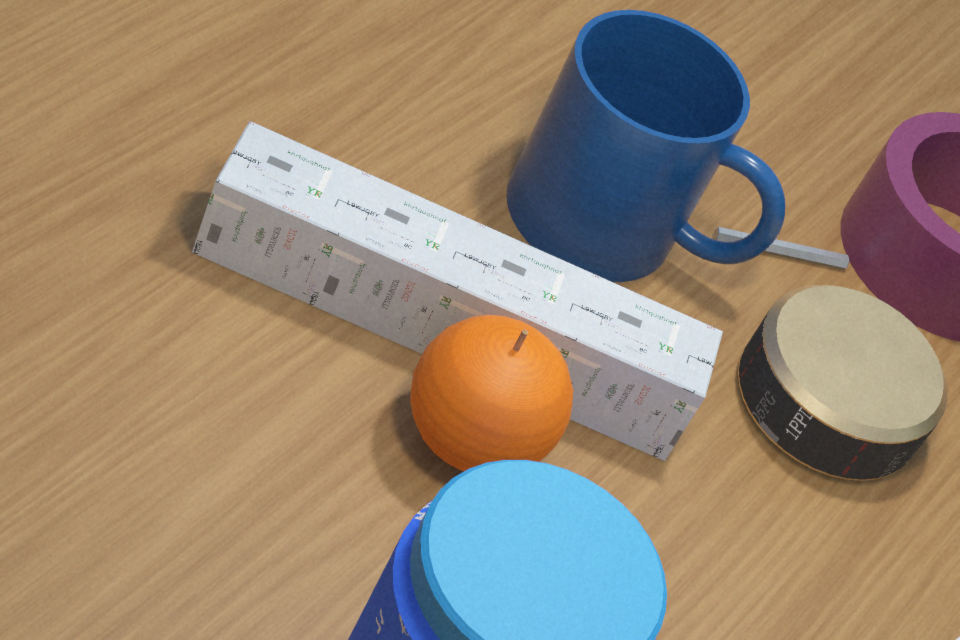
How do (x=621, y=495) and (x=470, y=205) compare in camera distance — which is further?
(x=470, y=205)

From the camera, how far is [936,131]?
100.1 centimetres

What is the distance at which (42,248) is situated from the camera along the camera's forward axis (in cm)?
84.4

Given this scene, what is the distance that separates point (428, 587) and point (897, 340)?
0.341m

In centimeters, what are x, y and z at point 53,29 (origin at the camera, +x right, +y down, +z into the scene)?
(-18.4, -12.5, 92.6)

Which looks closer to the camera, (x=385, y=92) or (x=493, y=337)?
(x=493, y=337)

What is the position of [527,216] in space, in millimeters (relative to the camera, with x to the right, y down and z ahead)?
(21, -45, 930)

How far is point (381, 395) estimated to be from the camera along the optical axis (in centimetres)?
85.1

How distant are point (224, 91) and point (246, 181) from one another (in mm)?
106

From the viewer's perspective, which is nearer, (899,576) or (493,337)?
(493,337)

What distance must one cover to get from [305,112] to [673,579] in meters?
0.267

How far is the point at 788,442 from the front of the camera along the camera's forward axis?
0.893 meters

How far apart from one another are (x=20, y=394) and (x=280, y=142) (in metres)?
0.149

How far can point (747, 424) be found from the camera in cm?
90.6

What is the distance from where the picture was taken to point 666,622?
82.3 cm

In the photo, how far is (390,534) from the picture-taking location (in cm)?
80.8

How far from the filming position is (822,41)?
110.1 centimetres

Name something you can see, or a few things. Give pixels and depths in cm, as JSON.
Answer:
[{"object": "box", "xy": [449, 279], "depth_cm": 84.2}]
